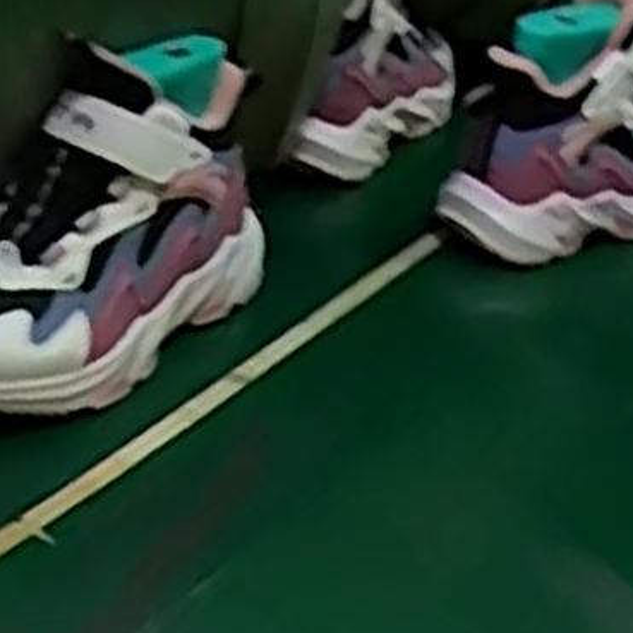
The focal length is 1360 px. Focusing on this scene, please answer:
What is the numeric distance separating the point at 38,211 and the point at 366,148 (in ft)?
0.98

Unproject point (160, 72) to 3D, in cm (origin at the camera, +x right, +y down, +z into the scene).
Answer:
(-7.6, -11.8, 67.5)

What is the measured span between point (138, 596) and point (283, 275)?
1.016 ft

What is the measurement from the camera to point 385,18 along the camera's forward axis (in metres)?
0.89

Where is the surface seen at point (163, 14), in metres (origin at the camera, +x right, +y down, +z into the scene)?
(-0.074, -0.145, 0.670)

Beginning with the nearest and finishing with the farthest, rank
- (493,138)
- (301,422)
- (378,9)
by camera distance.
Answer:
(301,422)
(493,138)
(378,9)

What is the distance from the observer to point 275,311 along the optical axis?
82.8cm

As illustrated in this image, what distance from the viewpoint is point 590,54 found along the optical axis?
31.52 inches

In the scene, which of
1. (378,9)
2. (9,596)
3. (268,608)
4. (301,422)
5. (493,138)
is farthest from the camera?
(378,9)

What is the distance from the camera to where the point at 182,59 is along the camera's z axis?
68.5 centimetres

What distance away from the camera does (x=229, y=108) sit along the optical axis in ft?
2.34

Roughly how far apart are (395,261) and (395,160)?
5.91 inches

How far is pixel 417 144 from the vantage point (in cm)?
96.1

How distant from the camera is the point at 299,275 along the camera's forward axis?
852mm

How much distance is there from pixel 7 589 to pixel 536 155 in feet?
1.36

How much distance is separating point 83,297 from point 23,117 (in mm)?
86

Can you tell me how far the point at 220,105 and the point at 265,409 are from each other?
159 mm

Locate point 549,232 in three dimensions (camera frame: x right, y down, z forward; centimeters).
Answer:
(14.0, -5.0, 82.1)

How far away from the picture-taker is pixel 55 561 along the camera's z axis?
1.858 ft

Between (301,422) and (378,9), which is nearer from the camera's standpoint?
(301,422)

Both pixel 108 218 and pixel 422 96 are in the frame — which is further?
pixel 422 96

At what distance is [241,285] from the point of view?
74.0cm
